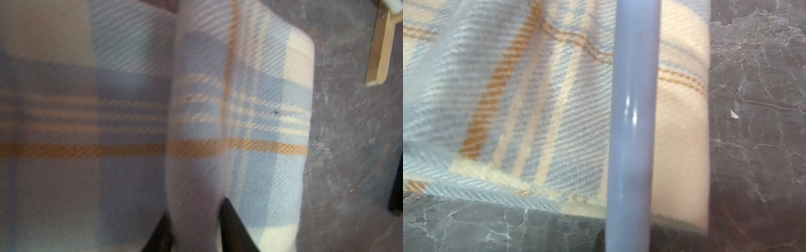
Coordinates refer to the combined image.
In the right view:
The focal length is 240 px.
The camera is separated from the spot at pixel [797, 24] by 19.5 centimeters.
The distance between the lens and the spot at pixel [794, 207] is 15.2 centimeters.
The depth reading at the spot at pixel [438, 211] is 13.3 centimeters.
